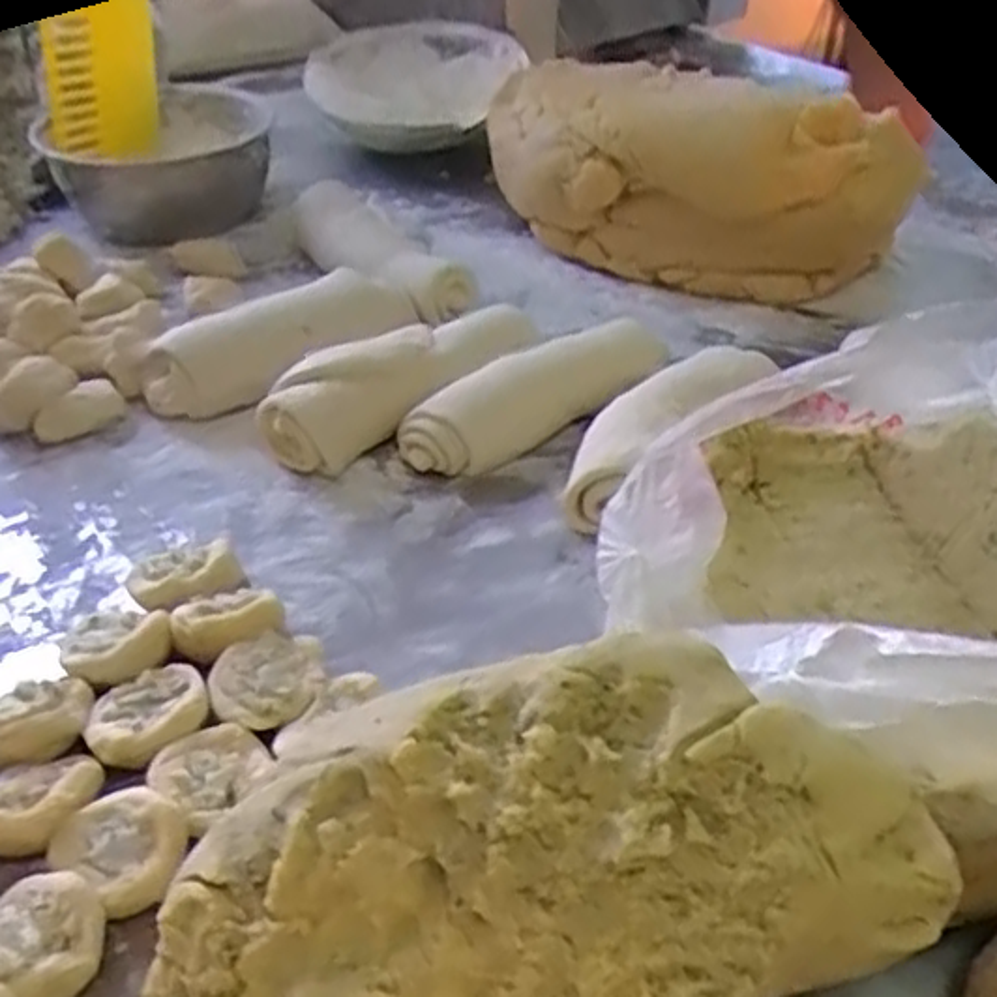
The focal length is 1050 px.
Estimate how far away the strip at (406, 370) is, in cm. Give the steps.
Edge pixels: (275, 458), (507, 305)
Actual size ≈ 17.5 cm
Apparent size = √((507 - 275)² + (458 - 305)²) = 278 px
Distance = focal length · actual size / apparent size = 1050 · 17.5 / 278 = 66.1 cm
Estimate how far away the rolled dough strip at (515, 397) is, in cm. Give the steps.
Edge pixels: (405, 463), (651, 332)
Actual size ≈ 17.3 cm
Apparent size = √((651 - 405)² + (463 - 332)²) = 279 px
Distance = focal length · actual size / apparent size = 1050 · 17.3 / 279 = 65.1 cm
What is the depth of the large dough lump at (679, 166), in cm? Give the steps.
Edge pixels: (488, 130), (917, 193)
Actual size ≈ 33.2 cm
Apparent size = √((917 - 488)² + (193 - 130)²) = 434 px
Distance = focal length · actual size / apparent size = 1050 · 33.2 / 434 = 80.3 cm
